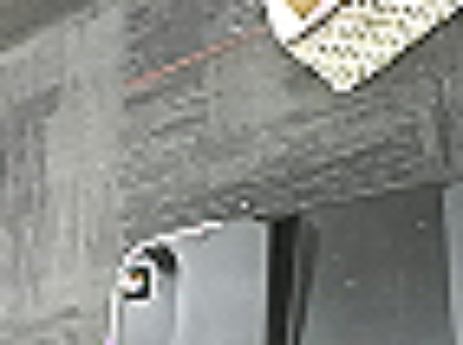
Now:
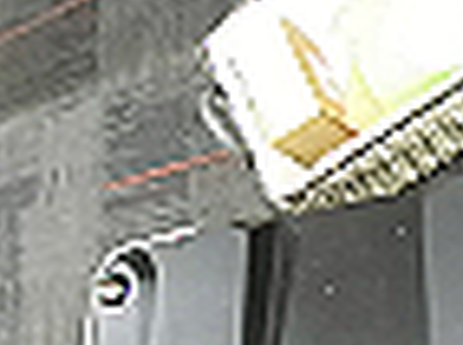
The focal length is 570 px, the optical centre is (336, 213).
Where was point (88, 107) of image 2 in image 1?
[109, 15]
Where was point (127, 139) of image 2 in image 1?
[146, 40]
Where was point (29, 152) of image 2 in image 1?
[53, 65]
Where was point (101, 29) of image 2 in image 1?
out of view
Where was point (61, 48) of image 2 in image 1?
out of view
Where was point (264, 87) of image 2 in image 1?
out of view
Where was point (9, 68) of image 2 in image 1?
out of view
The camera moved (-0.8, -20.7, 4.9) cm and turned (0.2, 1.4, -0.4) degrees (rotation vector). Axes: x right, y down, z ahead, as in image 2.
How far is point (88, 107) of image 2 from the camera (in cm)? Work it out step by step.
Match in image 1: (109, 15)
Lens distortion: small
With the camera's turn undone = (109, 15) rotated by (-0.2, -1.4, 0.4) degrees = (94, 14)
Shift in y = 14 - 107 = -93 px
Pixels from centre = 14 - 213 = -199 px
Depth = (focal length * move down - pixels from centre * move ahead) / shift = (570 * (-20.7) - (-199) * 4.9) / (-93) = (-11799 - (-975.1)) / (-93) = -10823.9 / (-93) = 116.4 cm
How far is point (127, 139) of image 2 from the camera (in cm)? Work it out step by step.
Match in image 1: (146, 40)
Lens distortion: small
With the camera's turn undone = (146, 40) rotated by (-0.2, -1.4, 0.4) degrees = (132, 39)
Shift in y = 39 - 139 = -100 px
Pixels from centre = 39 - 213 = -174 px
Depth = (focal length * move down - pixels from centre * move ahead) / shift = (570 * (-20.7) - (-174) * 4.9) / (-100) = (-11799 - (-852.6)) / (-100) = -10946.4 / (-100) = 109.5 cm
